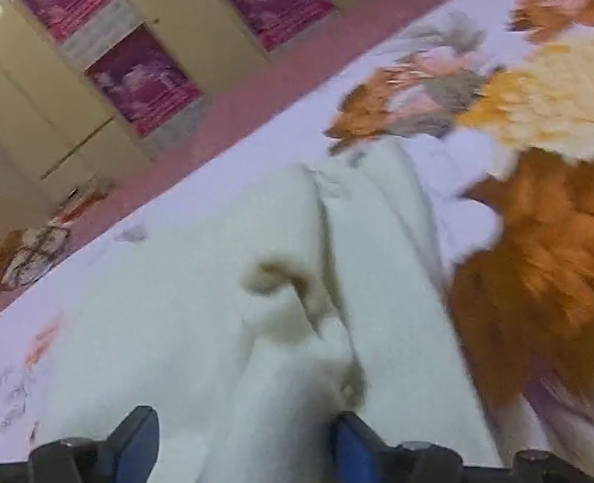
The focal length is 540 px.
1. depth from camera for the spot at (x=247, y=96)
70.4 in.
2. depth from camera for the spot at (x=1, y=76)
92.1 in.
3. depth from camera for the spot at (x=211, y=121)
72.7 in.
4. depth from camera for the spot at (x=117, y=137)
101.1 in.
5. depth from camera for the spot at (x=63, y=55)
92.1 in.
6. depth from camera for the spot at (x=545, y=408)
5.5 in.
